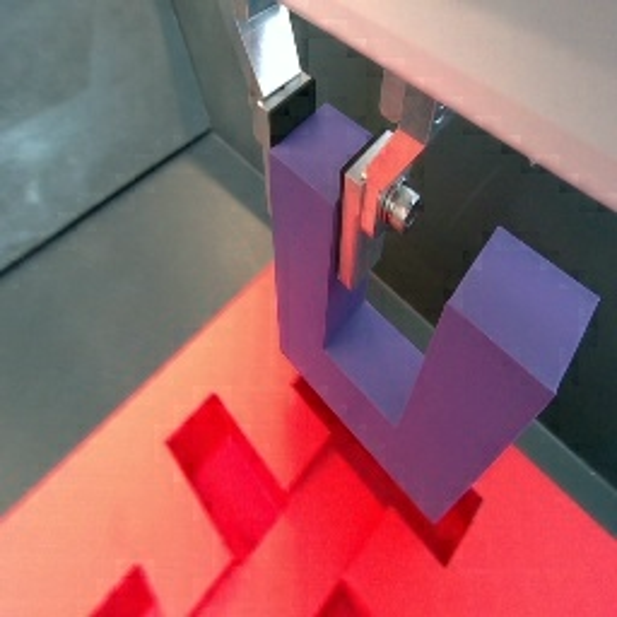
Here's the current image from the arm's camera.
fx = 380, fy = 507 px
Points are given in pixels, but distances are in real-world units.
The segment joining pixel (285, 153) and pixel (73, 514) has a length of 17.3 centimeters.
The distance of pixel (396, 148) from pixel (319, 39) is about 21.0 centimeters.
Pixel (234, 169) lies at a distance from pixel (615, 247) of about 32.6 centimeters.
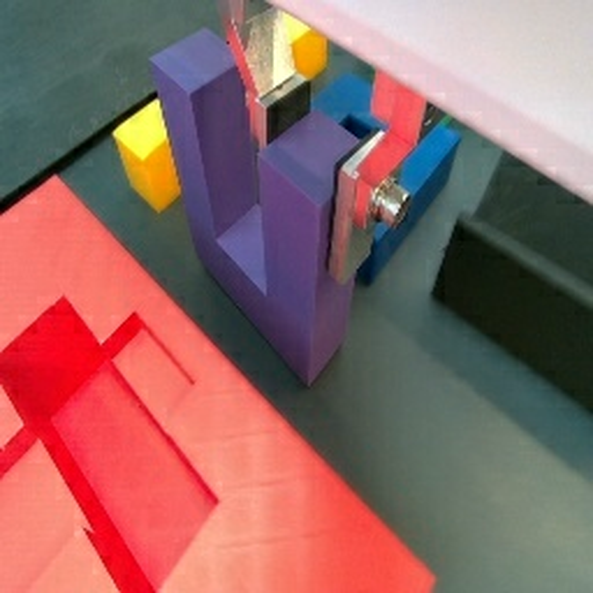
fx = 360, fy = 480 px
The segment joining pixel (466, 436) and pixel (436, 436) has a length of 1.5 centimeters.
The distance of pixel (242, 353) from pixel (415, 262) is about 11.9 centimeters.
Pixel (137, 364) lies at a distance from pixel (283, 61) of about 11.1 centimeters.
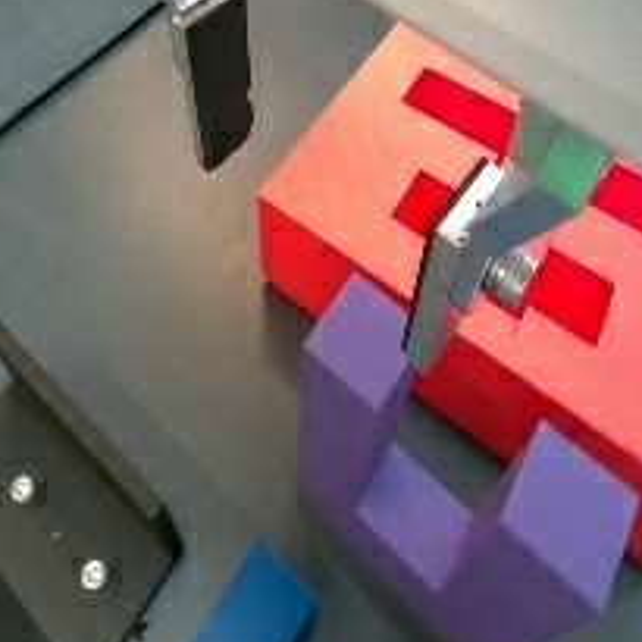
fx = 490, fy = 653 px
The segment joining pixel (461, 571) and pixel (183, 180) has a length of 25.7 centimeters.
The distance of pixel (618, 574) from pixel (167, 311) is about 25.1 centimeters.
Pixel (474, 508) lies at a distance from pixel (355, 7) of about 34.3 centimeters.
